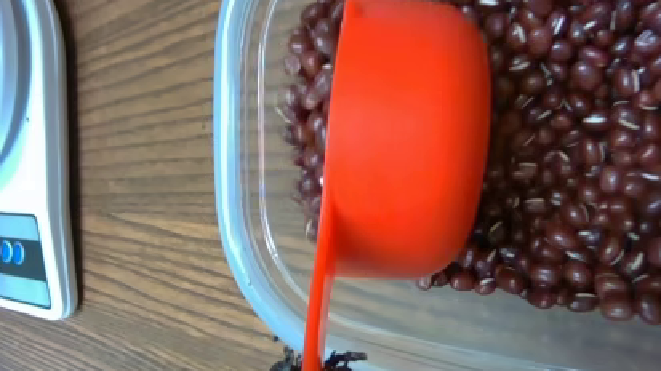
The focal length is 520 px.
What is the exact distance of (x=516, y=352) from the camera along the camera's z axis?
168 mm

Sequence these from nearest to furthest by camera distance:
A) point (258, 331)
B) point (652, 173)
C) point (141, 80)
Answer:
1. point (652, 173)
2. point (258, 331)
3. point (141, 80)

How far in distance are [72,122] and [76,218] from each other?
55mm

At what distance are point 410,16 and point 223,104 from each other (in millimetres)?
57

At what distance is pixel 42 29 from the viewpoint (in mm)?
277

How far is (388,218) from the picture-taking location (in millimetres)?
91

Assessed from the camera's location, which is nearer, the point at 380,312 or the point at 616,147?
the point at 616,147

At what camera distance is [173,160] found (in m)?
0.253

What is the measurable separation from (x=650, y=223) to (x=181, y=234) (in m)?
0.197

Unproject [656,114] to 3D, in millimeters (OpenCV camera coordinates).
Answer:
(77, -17, 123)

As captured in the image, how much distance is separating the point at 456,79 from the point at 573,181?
0.057 metres

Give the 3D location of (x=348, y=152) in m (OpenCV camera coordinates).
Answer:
(0.003, -0.006, 0.089)

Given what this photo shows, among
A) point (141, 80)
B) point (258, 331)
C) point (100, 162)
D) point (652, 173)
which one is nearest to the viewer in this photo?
point (652, 173)

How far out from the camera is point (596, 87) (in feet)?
0.407

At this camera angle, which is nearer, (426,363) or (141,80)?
(426,363)

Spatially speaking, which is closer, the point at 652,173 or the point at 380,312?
the point at 652,173

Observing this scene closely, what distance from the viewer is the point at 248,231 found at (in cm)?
13.3

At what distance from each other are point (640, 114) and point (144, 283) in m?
0.232

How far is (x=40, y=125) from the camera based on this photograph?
277 millimetres

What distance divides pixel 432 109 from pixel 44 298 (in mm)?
280

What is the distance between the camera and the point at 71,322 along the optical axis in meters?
0.304

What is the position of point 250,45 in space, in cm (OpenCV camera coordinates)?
(-2.0, -3.6, 13.3)

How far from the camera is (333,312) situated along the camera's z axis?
0.670 ft
